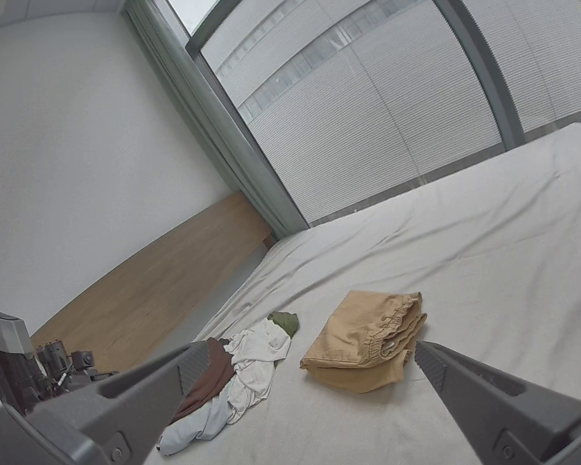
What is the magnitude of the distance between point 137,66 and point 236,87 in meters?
0.822

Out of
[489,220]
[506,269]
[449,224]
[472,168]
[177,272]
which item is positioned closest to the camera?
[506,269]

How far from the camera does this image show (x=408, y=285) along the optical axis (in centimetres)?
50.7

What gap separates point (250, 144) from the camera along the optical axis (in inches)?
56.71

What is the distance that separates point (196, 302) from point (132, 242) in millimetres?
451

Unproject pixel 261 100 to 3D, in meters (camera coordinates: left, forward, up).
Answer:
(0.198, 1.327, 0.849)

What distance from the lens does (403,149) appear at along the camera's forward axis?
3.535ft

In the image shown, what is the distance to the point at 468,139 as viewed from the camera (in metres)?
0.889

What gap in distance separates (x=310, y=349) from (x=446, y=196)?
75.6 cm

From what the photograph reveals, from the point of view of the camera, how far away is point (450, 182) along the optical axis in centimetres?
83.2

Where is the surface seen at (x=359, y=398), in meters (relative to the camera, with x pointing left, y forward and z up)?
(-0.120, 0.339, -0.306)

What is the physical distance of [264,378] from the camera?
0.503 meters

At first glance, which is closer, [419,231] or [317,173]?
[419,231]

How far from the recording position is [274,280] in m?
1.049

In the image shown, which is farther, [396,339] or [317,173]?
[317,173]

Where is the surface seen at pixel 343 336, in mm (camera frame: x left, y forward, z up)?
(-111, 443, -223)

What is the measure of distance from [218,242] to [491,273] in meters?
1.290

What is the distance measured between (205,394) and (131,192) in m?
1.087

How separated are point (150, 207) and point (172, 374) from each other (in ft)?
4.371

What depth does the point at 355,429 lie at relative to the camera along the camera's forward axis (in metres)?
0.289

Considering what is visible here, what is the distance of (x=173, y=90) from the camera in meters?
1.361

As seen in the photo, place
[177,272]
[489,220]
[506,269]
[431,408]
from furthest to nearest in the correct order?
[177,272] > [489,220] > [506,269] > [431,408]

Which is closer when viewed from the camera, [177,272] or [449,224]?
[449,224]
